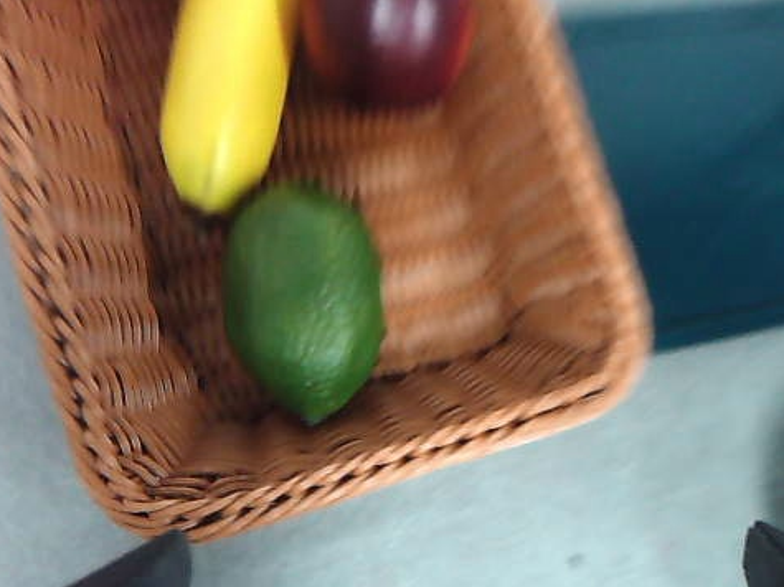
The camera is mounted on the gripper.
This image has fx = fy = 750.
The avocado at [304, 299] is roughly 5.4 centimeters across.
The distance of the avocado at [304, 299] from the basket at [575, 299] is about 10.0 centimeters.
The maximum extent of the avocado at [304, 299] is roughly 8.5 centimeters.
